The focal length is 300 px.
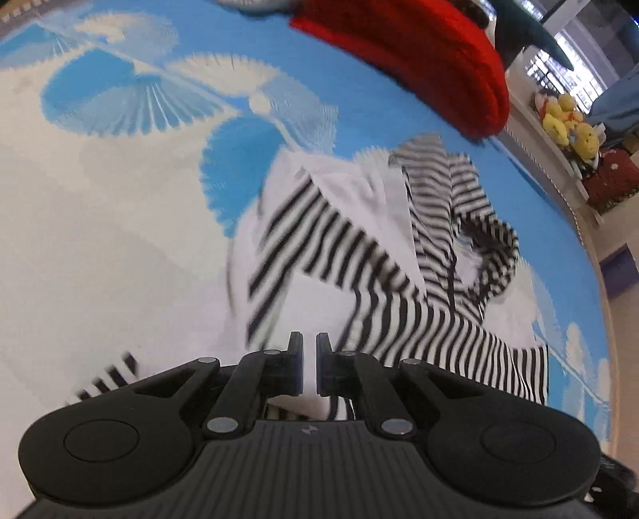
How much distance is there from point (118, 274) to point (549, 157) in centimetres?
151.4

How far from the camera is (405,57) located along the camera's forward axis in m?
0.53

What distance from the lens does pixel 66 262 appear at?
178mm

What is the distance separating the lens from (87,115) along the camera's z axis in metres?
0.23

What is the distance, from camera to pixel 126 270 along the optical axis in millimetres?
201

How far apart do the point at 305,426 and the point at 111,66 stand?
0.48 meters

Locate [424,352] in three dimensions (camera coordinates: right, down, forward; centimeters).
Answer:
(11.0, 8.3, 27.1)

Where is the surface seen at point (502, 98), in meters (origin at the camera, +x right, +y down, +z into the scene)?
(0.454, -0.408, 0.520)

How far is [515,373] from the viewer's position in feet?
1.07

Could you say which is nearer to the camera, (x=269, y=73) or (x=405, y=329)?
(x=405, y=329)

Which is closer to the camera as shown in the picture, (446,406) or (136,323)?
(446,406)

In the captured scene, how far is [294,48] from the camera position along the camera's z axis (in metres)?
0.48

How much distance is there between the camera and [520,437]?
1.85 inches

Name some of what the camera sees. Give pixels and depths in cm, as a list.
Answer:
- folded red knit garment (431, 56): 49.9 cm

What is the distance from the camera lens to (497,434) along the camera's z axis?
1.97 inches

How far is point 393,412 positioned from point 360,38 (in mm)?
738

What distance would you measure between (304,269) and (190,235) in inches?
4.06

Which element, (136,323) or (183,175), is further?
(183,175)
